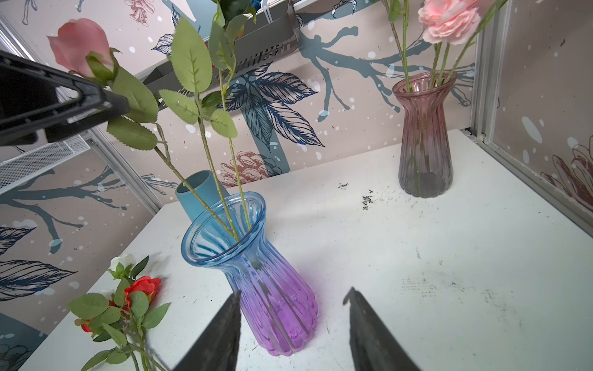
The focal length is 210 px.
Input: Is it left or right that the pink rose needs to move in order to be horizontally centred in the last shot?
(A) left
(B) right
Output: B
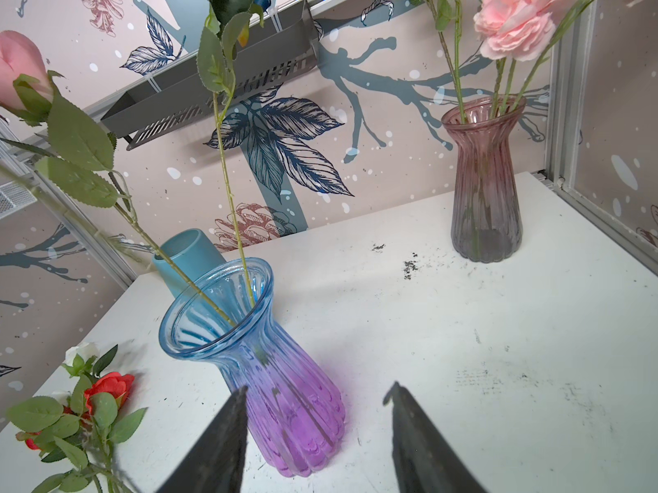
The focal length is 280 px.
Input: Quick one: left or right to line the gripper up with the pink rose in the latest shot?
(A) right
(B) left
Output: B
